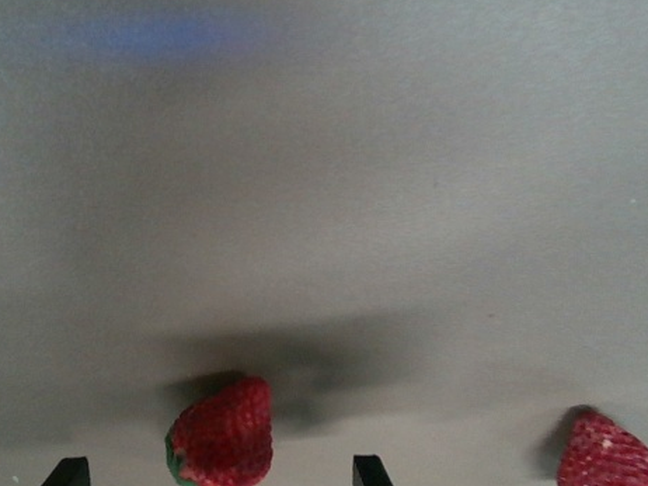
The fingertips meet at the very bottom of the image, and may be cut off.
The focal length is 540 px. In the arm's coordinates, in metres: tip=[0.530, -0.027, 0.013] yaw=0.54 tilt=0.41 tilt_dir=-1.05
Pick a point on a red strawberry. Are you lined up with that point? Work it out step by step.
Red strawberry: pixel (222, 437)
Spot straight below the gripper: (221, 473)
Error right in the picture ≈ 0.000 m
Error up in the picture ≈ 0.016 m
Picture right, in the arm's axes = (cos(yaw), sin(yaw)) = (cos(0.54), sin(0.54)) = (0.858, 0.514)
Picture up, in the arm's axes = (-sin(yaw), cos(yaw)) = (-0.514, 0.858)
Move = error right * picture right + error up * picture up = 0.000 * (0.858, 0.514) + 0.016 * (-0.514, 0.858) = (-0.008, 0.014) m
New position = tip + move = (0.530, -0.027) + (-0.008, 0.014) = (0.522, -0.013) m
Length of the move = sqrt((-0.008)^2 + 0.014^2) = 0.016 m
Lined up (within 0.02 m)? 0.016 < 0.02, so yes
